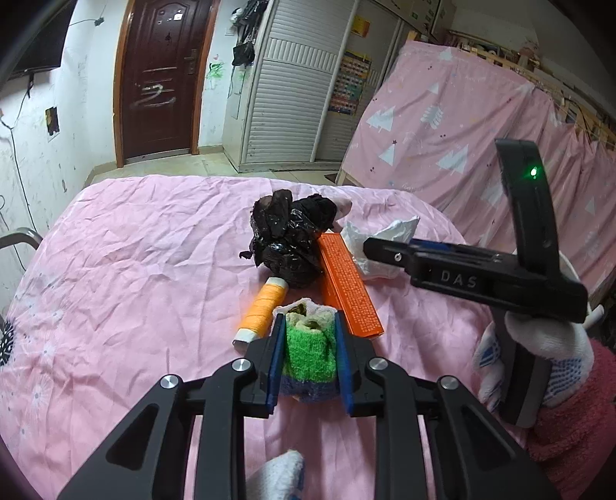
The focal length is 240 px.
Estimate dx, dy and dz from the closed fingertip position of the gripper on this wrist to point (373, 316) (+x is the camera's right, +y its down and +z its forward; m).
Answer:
(0.043, 0.001, 0.020)

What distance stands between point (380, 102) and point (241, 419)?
1882 mm

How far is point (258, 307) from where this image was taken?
14.9 centimetres

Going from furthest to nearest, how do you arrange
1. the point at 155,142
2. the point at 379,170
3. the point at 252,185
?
the point at 155,142 > the point at 379,170 > the point at 252,185

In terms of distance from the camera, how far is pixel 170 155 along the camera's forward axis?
1.958m

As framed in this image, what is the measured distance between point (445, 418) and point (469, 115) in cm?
161.3

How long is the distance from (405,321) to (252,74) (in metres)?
1.923

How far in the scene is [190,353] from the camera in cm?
12.3

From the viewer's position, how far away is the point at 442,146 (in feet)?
3.838

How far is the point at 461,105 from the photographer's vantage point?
990 mm

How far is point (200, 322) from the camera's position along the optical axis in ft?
0.466

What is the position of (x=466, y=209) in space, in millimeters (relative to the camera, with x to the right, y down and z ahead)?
(926, -309, 1147)

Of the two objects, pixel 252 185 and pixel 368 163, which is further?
pixel 368 163

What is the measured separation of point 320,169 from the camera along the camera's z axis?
234.1 cm

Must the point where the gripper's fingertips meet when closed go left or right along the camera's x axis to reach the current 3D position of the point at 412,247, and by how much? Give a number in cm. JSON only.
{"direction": "right", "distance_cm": 7.2}

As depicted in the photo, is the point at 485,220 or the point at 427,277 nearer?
the point at 427,277

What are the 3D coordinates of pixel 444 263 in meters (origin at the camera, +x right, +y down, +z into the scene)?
(0.077, 0.001, 0.120)

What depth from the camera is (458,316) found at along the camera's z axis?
196 mm

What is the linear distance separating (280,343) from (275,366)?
0.014 meters

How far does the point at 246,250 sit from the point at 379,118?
1.687 meters

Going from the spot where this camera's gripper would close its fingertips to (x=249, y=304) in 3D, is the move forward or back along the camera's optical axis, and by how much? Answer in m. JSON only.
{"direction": "forward", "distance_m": 0.032}

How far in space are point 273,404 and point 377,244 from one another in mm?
144

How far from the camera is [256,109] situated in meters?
1.568

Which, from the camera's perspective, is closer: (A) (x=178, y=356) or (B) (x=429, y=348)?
(A) (x=178, y=356)

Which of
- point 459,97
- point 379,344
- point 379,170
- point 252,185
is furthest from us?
point 379,170

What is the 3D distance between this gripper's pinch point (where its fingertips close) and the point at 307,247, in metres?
0.063

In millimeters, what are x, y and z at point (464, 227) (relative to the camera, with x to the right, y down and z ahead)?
(932, -211, 1189)
